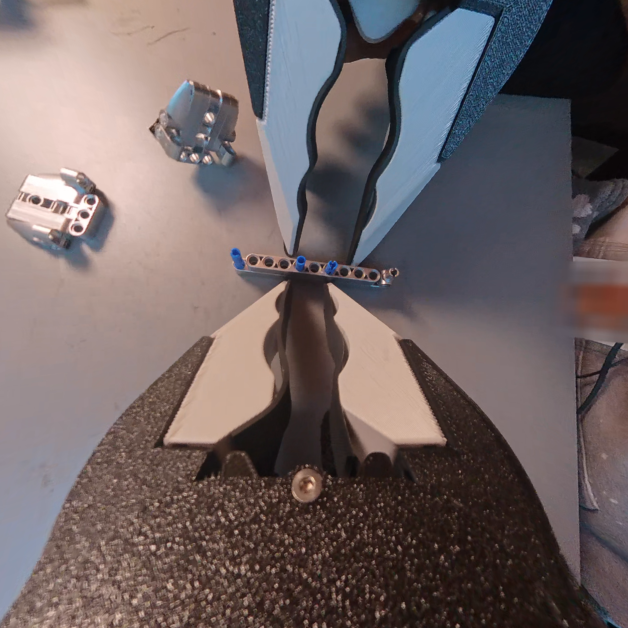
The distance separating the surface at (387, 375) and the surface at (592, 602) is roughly 0.245 m.
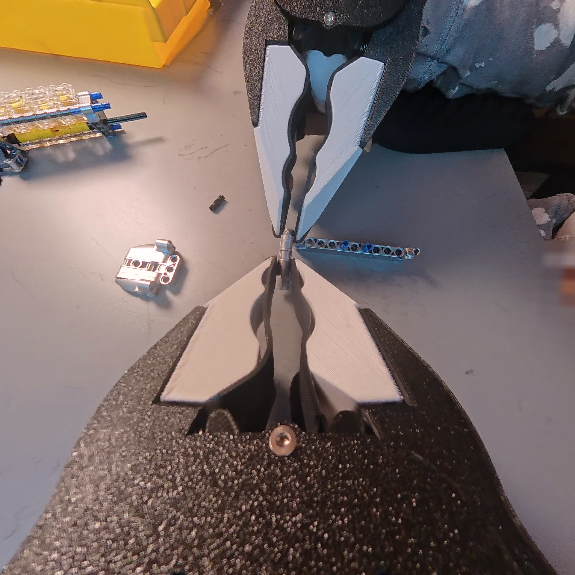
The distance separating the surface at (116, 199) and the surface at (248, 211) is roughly 0.111 m.
